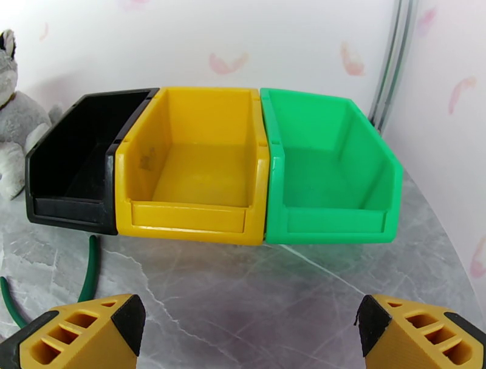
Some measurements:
Q: The black bin located at (67, 209): still ahead of the fingertips after they advance 2 inches in the direction they face? (yes/no)
A: Yes
Q: Sideways move to line up with the black bin located at (67, 209), please. Measure in inches. Number only. Count right as positive.
A: -6.6
